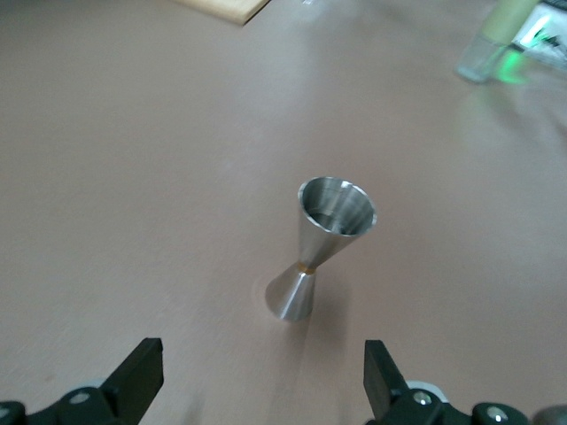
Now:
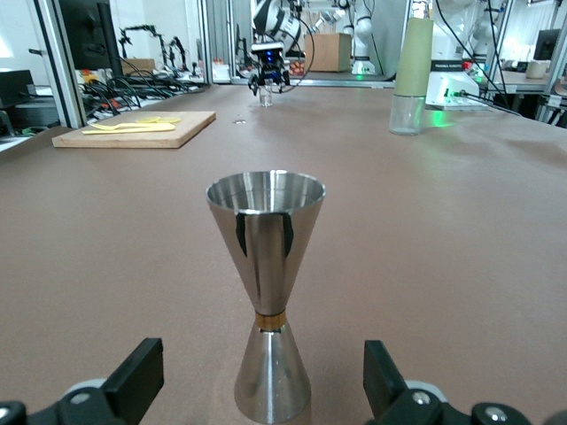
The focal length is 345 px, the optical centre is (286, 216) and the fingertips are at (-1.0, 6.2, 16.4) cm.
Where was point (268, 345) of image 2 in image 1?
[299, 280]
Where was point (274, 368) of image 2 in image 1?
[296, 293]
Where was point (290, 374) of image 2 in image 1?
[304, 296]
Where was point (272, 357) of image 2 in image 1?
[298, 287]
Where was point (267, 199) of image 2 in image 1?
[337, 200]
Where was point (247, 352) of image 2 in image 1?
[283, 276]
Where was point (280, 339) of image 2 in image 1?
[307, 280]
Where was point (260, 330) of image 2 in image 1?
[297, 270]
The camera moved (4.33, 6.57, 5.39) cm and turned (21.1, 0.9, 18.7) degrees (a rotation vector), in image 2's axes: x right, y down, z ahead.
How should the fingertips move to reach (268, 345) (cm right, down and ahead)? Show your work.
Same point in image 1: (299, 280)
Lens distortion: small
With the camera's turn undone = (299, 280) rotated by (-21.1, -0.9, -18.7) degrees = (341, 417)
Shift in x = 341 − 268 = 73 px
Pixels from centre = 341 − 286 = 55 px
Depth = (focal length × move right − pixels from centre × move ahead) / shift = (345 × 4.33 − 55 × 5.39) / 73 = (1493.85 − 296.45) / 73 = 1197.4 / 73 = 16.4 cm
Right of the camera = (x − centre x) × depth / focal length = (268 − 286) × 16.4 / 345 = -0.9 cm
Down from the camera = (y − centre y) × depth / focal length = (345 − 216) × 16.4 / 345 = 6.1 cm
Offset = (right, down, depth) − fingertips = (-0.9, 6.1, 16.4) − (-1.0, 6.2, 16.4) = (0.1, -0.1, 0.0) cm
Between the fingers? yes
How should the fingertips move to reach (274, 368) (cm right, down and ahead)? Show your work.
Same point in image 1: (296, 293)
Lens distortion: small
With the camera's turn undone = (296, 293) rotated by (-21.1, -0.9, -18.7) degrees = (343, 435)
Shift in x = 343 − 274 = 69 px
Pixels from centre = 343 − 286 = 57 px
Depth = (focal length × move right − pixels from centre × move ahead) / shift = (345 × 4.33 − 57 × 5.39) / 69 = (1493.85 − 307.23) / 69 = 1186.62 / 69 = 17.2 cm
Right of the camera = (x − centre x) × depth / focal length = (274 − 286) × 17.2 / 345 = -0.6 cm
Down from the camera = (y − centre y) × depth / focal length = (368 − 216) × 17.2 / 345 = 7.6 cm
Offset = (right, down, depth) − fingertips = (-0.6, 7.6, 17.2) − (-1.0, 6.2, 16.4) = (0.4, 1.4, 0.8) cm
Between the fingers? maybe
